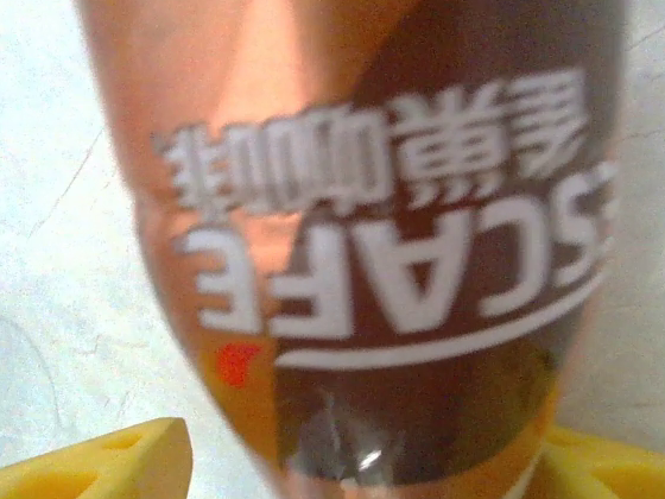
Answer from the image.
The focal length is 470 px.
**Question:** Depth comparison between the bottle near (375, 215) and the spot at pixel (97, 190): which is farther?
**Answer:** The spot at pixel (97, 190), by depth.

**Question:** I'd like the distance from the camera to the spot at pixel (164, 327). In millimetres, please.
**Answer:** That's 120 millimetres.

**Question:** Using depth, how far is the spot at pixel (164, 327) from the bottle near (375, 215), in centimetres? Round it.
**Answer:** It's about 9 centimetres.

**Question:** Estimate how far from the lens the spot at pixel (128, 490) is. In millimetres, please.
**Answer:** About 67 millimetres.

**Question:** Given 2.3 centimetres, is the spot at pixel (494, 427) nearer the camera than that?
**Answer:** no

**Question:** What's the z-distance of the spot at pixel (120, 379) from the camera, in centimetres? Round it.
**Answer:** The depth is 13 centimetres.

